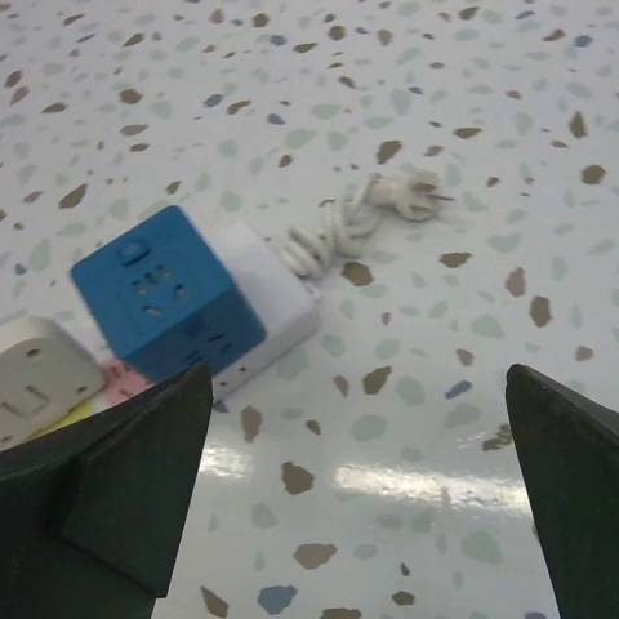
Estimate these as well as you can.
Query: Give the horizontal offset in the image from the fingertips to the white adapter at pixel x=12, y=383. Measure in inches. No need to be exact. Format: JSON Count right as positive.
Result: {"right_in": -6}
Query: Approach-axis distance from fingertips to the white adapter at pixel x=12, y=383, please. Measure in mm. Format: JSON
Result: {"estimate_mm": 40}
